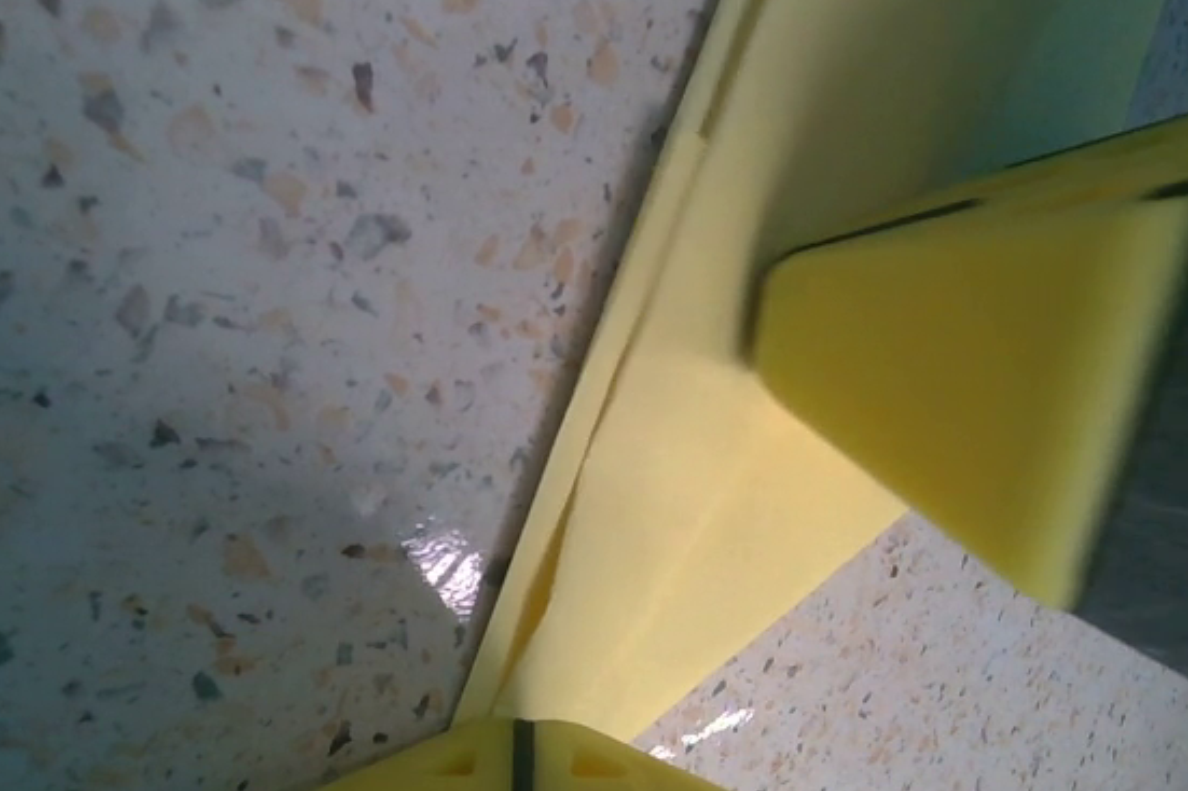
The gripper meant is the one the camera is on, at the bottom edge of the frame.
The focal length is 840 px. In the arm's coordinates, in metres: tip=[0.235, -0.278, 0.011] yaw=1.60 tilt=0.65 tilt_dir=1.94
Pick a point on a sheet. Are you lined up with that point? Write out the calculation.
Sheet: at (688, 526)
Spot straight below the gripper: (509, 752)
Gap right in the picture ≈ 0.025 m
Gap up in the picture ≈ 0.023 m
Picture right, in the arm's axes = (cos(yaw), sin(yaw)) = (cos(1.60), sin(1.60)) = (-0.029, 1.000)
Picture up, in the arm's axes = (-sin(yaw), cos(yaw)) = (-1.000, -0.029)
Move = gap right × picture right + gap up × picture up = 0.025 × (-0.029, 1.000) + 0.023 × (-1.000, -0.029) = (-0.024, 0.024) m
Goal = tip + move = (0.235, -0.278) + (-0.024, 0.024) = (0.211, -0.254) m
Length of the move = √((-0.024)² + 0.024²) = 0.034 m
Lined up (within 0.02 m)? 0.034 ≥ 0.02, so no
